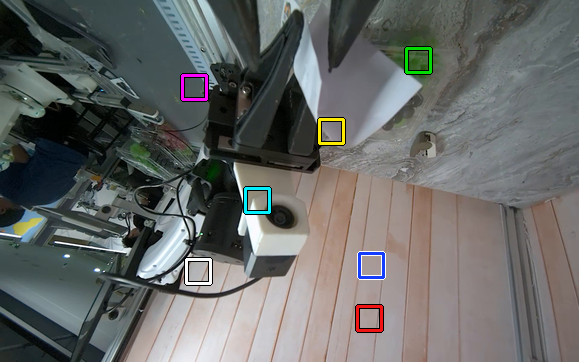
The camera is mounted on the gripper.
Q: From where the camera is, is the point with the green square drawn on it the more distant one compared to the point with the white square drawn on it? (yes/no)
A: No.
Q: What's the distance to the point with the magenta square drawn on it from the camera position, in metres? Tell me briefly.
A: Estimated at 0.516m.
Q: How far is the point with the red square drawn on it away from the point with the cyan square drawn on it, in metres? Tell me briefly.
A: ~0.597m
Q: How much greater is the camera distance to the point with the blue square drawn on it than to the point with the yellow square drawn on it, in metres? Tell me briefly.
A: The point with the blue square drawn on it sits 0.518m further back.
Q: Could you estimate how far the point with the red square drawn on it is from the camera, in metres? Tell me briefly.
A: Somewhere near 0.558m.
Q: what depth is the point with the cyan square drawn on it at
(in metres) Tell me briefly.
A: The point with the cyan square drawn on it sits about 0.132m away.
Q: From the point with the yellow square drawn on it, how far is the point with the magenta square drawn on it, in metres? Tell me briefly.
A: Somewhere around 0.542m.
